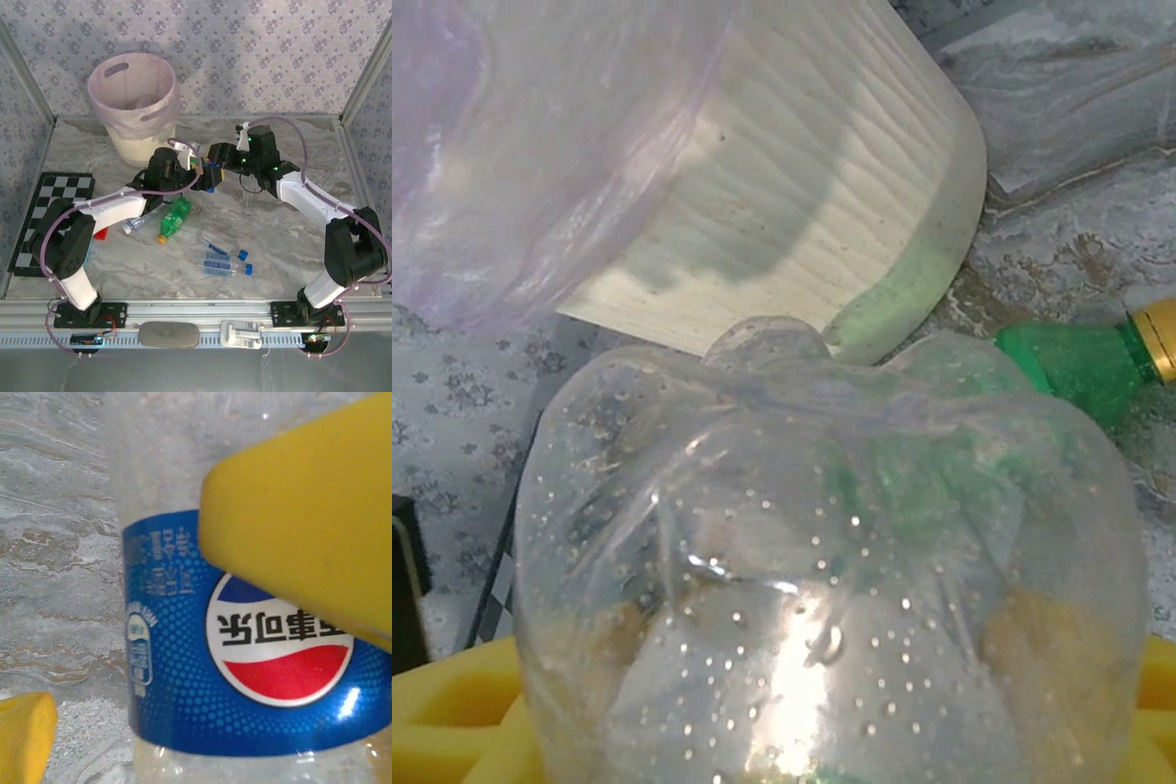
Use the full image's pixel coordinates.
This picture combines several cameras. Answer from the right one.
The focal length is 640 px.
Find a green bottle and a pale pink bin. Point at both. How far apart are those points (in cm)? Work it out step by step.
Green bottle: at (1089, 363), depth ≈ 24.6 cm
Pale pink bin: at (771, 180), depth ≈ 26.4 cm
Offset in the image plane ≈ 14.6 cm
Depth offset = 26.4 − 24.6 = 1.8 cm
Distance = √(offset in the image plane² + depth offset²) = √(14.6² + 1.8²) = 14.7 cm
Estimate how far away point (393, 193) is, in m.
0.21
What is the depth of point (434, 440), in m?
0.64
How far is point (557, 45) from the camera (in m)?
0.19
